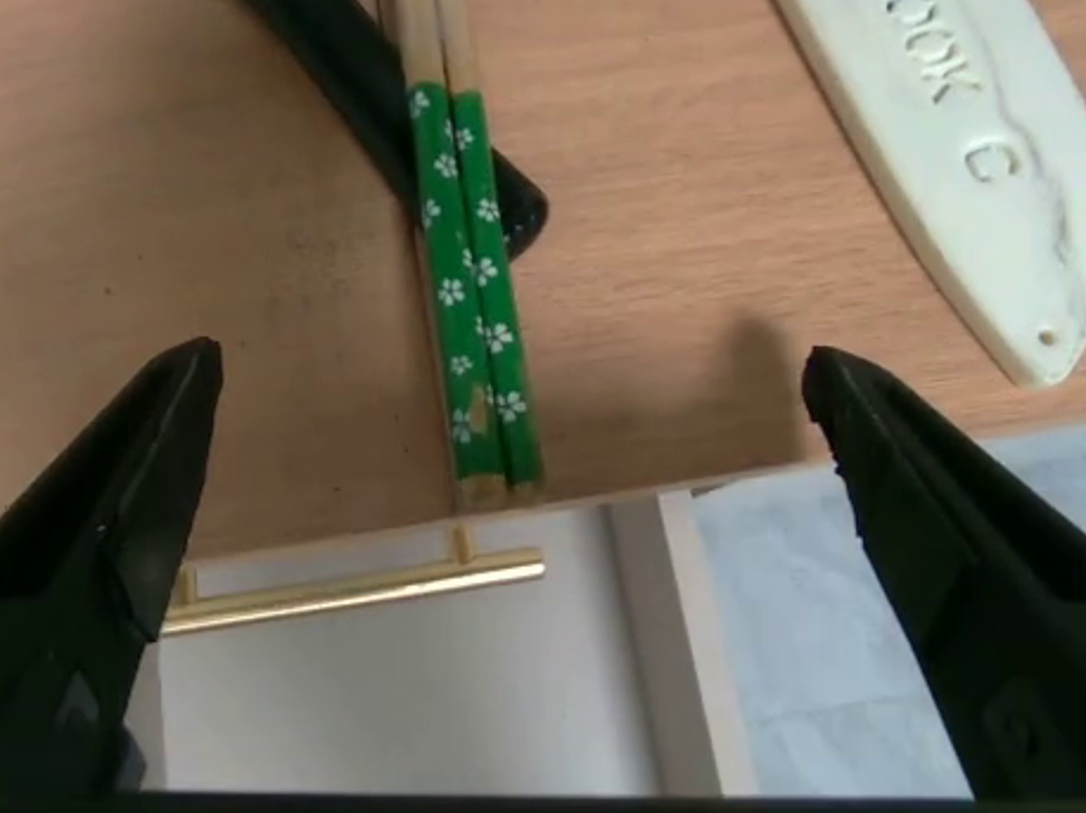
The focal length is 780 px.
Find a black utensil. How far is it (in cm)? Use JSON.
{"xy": [371, 79], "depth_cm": 14.6}
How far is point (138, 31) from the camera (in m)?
0.164
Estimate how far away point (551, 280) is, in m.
0.146
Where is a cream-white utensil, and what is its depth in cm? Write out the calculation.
Pixel: (961, 152)
Edges: (878, 188), (1071, 80)
Span in the image = sqrt((1071 - 878)^2 + (188 - 80)^2) = 221 px
True span ≈ 4.3 cm
Depth = focal length * true span / span in the image = 780 * 4.3 / 221 = 15.2 cm
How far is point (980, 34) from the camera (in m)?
0.153
